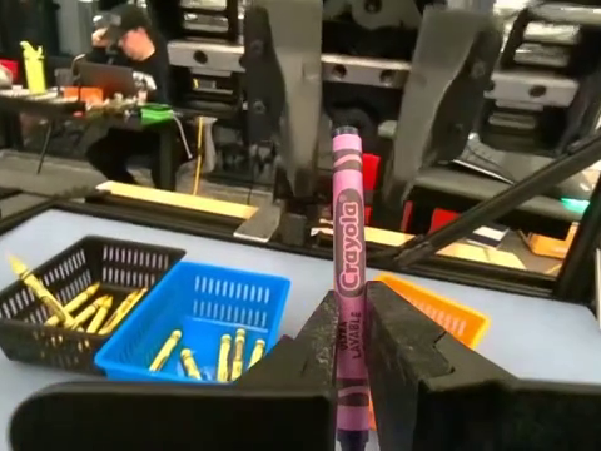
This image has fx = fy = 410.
Say which is nearer to the lens: the magenta crayon at column 348, row 238 or the surface at column 199, row 207.
1. the surface at column 199, row 207
2. the magenta crayon at column 348, row 238
2. the magenta crayon at column 348, row 238
Depth of the surface at column 148, row 377 minus depth of the surface at column 359, row 30?
1. 9.3 centimetres
2. 35.3 centimetres
3. 18.1 centimetres
1. 9.3 centimetres
Tell which is farther away: the surface at column 200, row 148 or the surface at column 312, row 241.
1. the surface at column 200, row 148
2. the surface at column 312, row 241
1. the surface at column 200, row 148
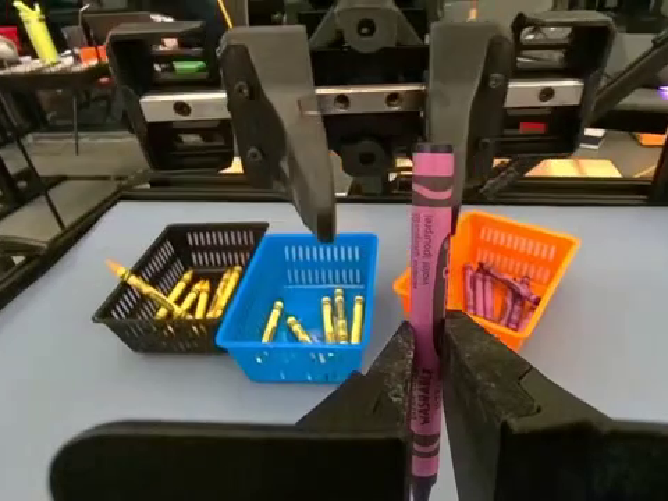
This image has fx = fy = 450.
Say which is nearer to the lens: the surface at column 249, row 199 or the surface at column 231, row 75.
1. the surface at column 231, row 75
2. the surface at column 249, row 199
1. the surface at column 231, row 75
Depth of the surface at column 464, row 220 minus depth of the surface at column 288, row 380?
1. 8.8 centimetres
2. 4.2 centimetres
1. 8.8 centimetres
Tell which is farther away: the purple crayon at column 427, row 294 or the surface at column 383, row 372.
1. the purple crayon at column 427, row 294
2. the surface at column 383, row 372
1. the purple crayon at column 427, row 294
